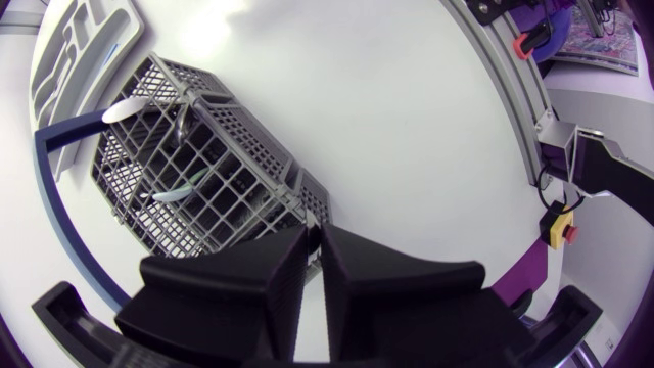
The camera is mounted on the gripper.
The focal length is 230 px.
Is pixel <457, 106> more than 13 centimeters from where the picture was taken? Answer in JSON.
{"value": true}

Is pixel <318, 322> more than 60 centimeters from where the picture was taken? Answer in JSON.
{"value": false}

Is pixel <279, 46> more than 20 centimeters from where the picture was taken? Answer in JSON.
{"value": true}

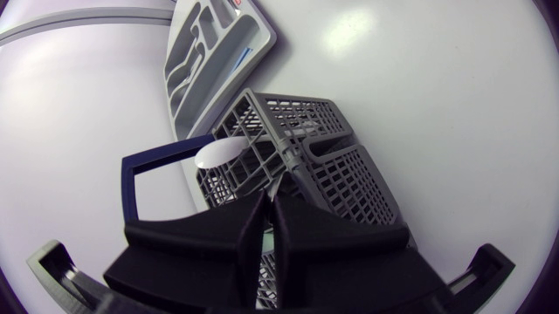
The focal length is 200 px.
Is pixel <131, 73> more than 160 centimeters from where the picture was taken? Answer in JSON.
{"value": false}

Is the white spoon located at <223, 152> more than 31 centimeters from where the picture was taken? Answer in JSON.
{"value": false}

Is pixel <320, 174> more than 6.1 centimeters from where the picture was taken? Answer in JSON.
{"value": true}

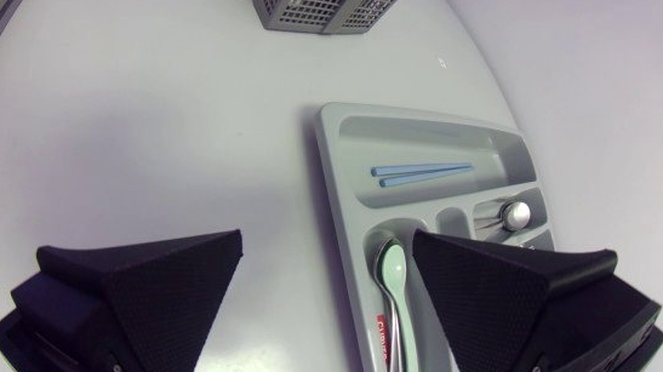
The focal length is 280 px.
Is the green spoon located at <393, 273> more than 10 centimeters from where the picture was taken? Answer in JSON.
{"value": true}

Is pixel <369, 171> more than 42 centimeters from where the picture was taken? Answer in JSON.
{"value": false}

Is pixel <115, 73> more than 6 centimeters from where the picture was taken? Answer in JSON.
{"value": true}

